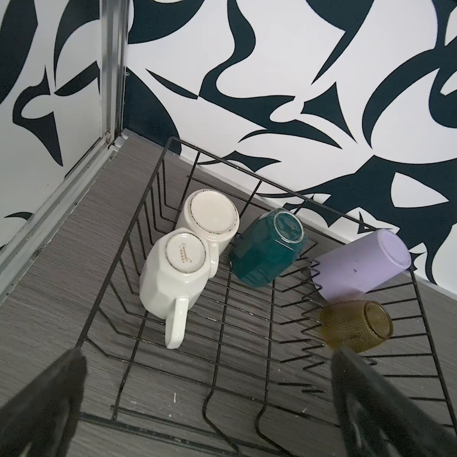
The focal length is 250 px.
I'm wondering how far the lilac tumbler at pixel <361, 261> is from the teal mug at pixel <265, 249>. (in millimetres) No need to be exact. Leave out the unit.
159
Where along the depth axis is the lilac tumbler at pixel <361, 261>, counting from the camera (millimetres)? No need to be exact. Leave out the unit.
381
What's the overall length of the teal mug at pixel <265, 249> (millimetres)? No need to be exact. Leave out the unit.
126
